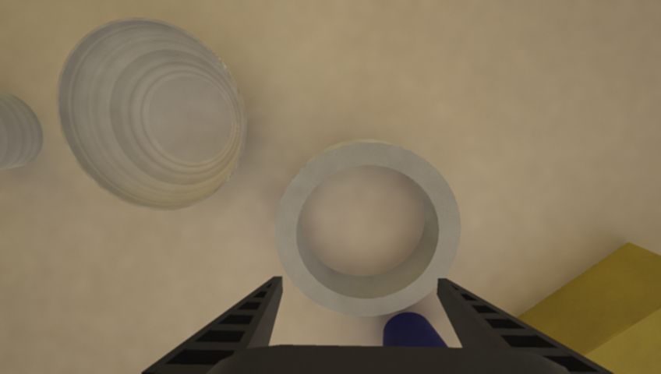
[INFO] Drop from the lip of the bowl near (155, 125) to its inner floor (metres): 0.036
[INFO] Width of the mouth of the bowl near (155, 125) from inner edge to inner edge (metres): 0.080
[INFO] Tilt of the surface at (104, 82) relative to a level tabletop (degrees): 64
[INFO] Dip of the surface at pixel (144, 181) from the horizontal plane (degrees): 65
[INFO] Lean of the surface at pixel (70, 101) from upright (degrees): 11
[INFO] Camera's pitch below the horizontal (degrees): 77
